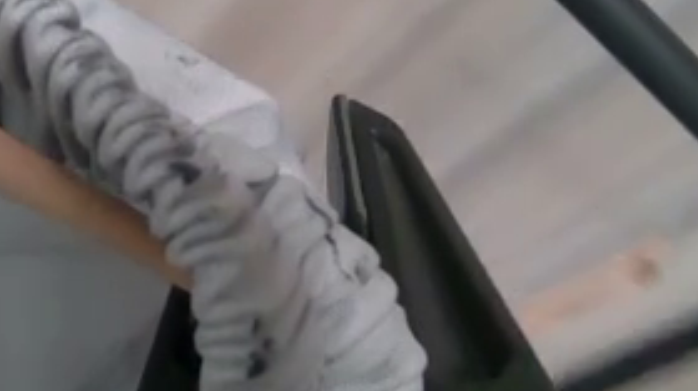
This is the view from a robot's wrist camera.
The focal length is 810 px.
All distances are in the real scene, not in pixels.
(1) Tell me the distance between the point at column 582, row 237 and the point at column 611, row 145. Use a full sentence.
Solution: The point at column 611, row 145 lies at a distance from the point at column 582, row 237 of about 156 millimeters.
(2) quick q: the point at column 584, row 75 under 460 millimeters from the cam? Answer yes or no.
Solution: No
(3) Distance from the point at column 584, row 75 to the point at column 636, row 222? Use a full sentence.
Solution: Going straight from the point at column 636, row 222 to the point at column 584, row 75 covers 235 millimeters.
(4) How far off is the point at column 636, row 222 from whoever took this picture? Use a full sentence.
Solution: From the viewpoint of this photo, the point at column 636, row 222 is 1156 millimeters away.
(5) Depth of the point at column 582, row 237 from the viewer? Use a full sentence.
Solution: Relative to the camera, the point at column 582, row 237 sits at a depth of 1189 millimeters.
